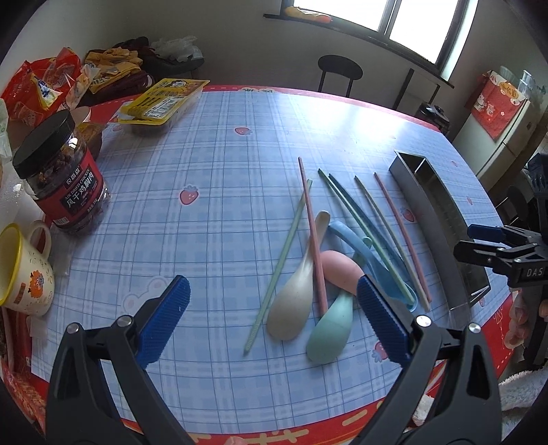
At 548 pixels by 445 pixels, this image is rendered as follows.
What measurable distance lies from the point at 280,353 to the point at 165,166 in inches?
11.00

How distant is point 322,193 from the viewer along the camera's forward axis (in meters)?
0.282

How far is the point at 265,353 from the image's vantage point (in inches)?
6.49

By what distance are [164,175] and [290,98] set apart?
1.146 ft

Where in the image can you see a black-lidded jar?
(62, 178)

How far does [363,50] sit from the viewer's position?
889 mm

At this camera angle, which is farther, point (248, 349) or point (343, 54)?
point (343, 54)

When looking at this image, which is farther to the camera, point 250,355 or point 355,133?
point 355,133

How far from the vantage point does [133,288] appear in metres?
0.175

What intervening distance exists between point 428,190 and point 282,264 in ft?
1.088

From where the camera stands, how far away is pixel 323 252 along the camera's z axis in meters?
0.229

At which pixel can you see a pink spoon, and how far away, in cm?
(339, 270), 20.4 cm

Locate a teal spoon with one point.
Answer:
(331, 334)

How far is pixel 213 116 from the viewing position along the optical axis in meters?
0.357

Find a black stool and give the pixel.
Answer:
(339, 68)

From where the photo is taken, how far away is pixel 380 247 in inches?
8.97

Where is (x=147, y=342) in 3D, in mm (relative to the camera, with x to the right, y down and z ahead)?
(-48, 47, 60)

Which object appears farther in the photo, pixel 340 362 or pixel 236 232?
pixel 236 232

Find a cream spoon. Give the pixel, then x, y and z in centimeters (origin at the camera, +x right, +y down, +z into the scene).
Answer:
[295,294], at (1.9, 6.9, 18.5)

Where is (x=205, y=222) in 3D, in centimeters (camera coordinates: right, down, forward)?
(-7.8, 0.3, 23.2)

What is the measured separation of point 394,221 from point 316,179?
13.1 cm

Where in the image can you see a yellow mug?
(24,270)

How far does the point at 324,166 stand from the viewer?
0.316 m
